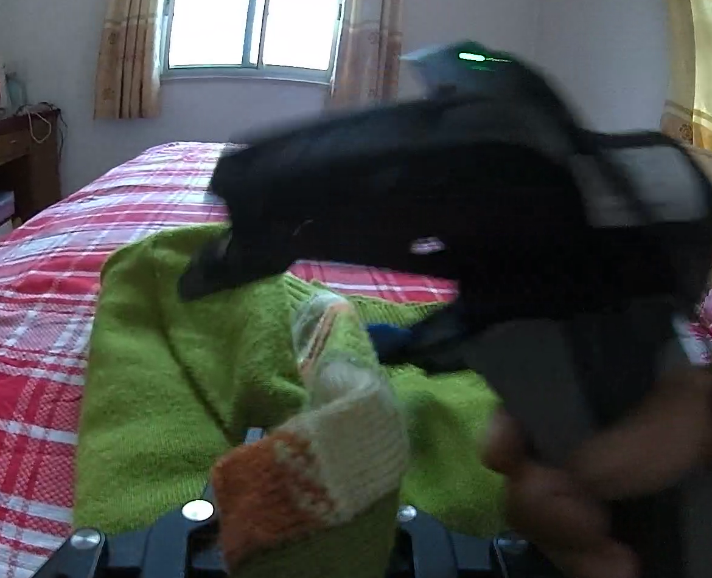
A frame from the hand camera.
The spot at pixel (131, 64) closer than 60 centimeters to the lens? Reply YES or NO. NO
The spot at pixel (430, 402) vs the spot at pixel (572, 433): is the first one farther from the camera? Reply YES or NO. YES
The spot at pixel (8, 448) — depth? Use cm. About 10.2 centimeters
